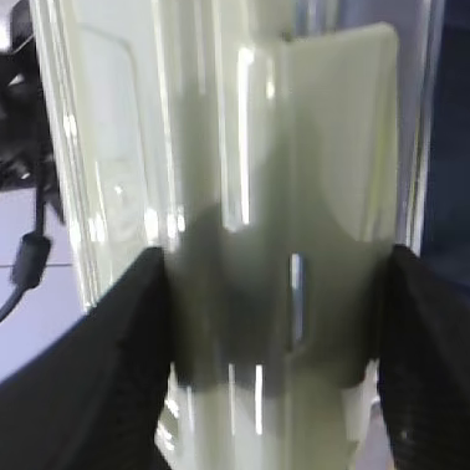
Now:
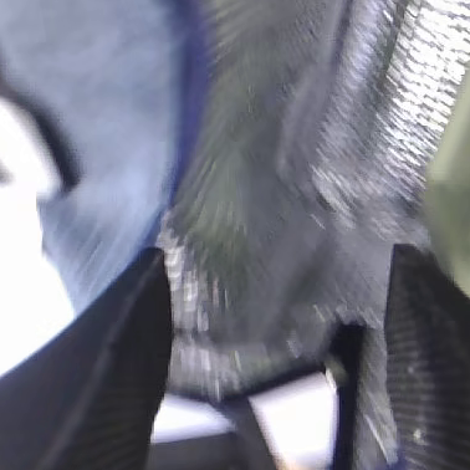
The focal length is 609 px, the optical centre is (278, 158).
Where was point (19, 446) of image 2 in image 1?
on the gripper
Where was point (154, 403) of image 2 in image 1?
on the gripper
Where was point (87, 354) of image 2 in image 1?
on the gripper
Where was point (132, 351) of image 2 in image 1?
on the gripper
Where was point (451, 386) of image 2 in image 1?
on the gripper
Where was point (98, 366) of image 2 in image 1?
on the gripper
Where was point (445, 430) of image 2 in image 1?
on the gripper
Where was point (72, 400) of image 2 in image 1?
on the gripper
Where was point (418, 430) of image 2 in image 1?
on the gripper
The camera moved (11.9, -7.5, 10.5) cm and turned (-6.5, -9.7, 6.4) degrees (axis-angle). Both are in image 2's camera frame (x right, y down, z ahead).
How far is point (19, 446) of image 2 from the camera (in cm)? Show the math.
In image 1: it moves with the camera, so can't triangulate
Depth by eye ~ 6.0 cm
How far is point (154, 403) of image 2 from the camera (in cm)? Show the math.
In image 1: it moves with the camera, so can't triangulate
Depth by eye ~ 10.9 cm
